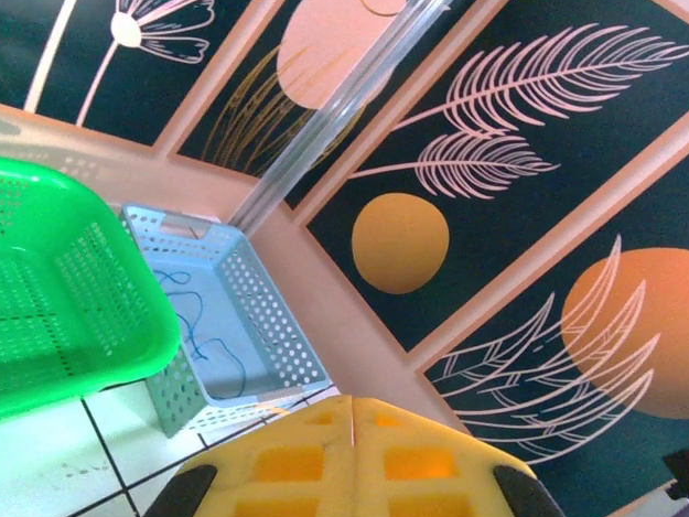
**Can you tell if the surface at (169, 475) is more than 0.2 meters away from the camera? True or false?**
true

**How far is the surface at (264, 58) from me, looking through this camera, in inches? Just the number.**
24.8

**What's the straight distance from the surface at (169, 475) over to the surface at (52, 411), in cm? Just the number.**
12.3

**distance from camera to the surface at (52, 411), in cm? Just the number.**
38.6

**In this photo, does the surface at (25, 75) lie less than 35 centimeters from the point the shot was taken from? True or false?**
false

